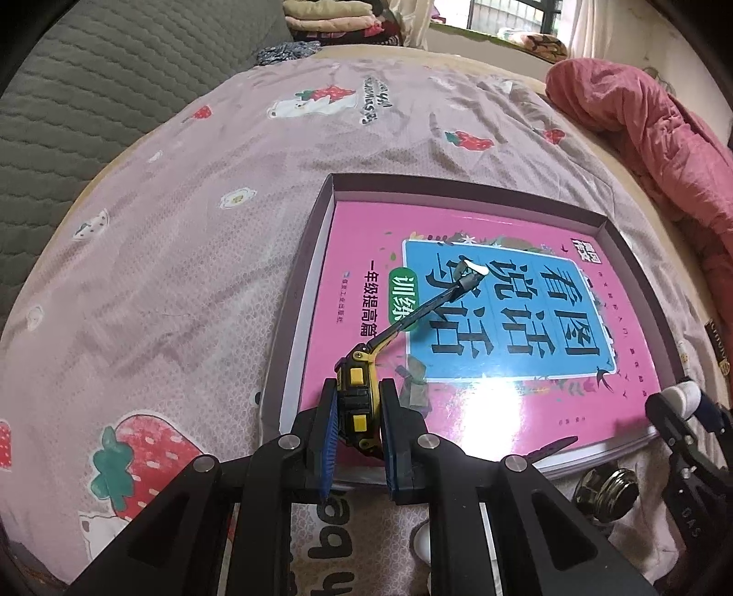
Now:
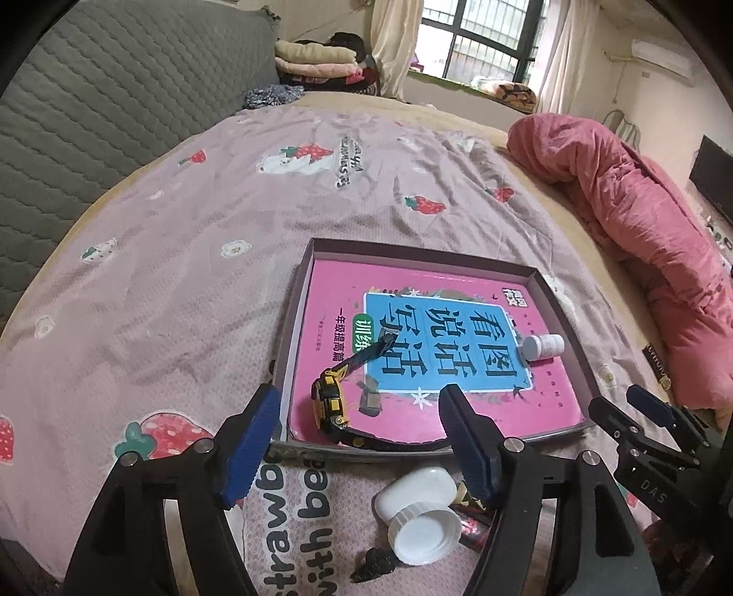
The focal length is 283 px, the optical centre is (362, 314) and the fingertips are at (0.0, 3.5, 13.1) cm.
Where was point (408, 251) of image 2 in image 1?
[457, 187]
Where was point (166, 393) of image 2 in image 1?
[148, 387]
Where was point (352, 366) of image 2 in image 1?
[389, 343]
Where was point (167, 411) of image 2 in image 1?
[143, 413]
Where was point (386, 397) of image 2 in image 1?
[437, 390]
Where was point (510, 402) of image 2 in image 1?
[593, 392]
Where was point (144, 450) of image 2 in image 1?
[122, 461]
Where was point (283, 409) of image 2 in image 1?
[286, 407]
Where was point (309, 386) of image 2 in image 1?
[327, 374]
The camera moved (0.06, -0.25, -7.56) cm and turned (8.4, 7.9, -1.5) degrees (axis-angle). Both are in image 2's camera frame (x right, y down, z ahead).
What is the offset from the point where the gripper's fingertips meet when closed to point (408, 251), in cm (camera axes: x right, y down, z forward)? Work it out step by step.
In image 1: (457, 187)
Lens distortion: too large to triangulate
Estimated depth ≈ 32.3 cm
Right of the camera ≈ 5.4 cm
Down from the camera ≈ -7.4 cm
Offset = (right, down, depth) - fingertips = (5.4, -7.4, 32.3) - (0.0, 3.5, 13.1) = (5.4, -10.9, 19.2) cm
Between the fingers? no
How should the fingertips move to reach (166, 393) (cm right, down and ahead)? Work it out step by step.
In image 1: (148, 387)
Lens distortion: too large to triangulate
Estimated depth ≈ 19.1 cm
Right of the camera ≈ -16.5 cm
Down from the camera ≈ 6.6 cm
Offset = (right, down, depth) - fingertips = (-16.5, 6.6, 19.1) - (0.0, 3.5, 13.1) = (-16.5, 3.1, 6.0) cm
Between the fingers? no
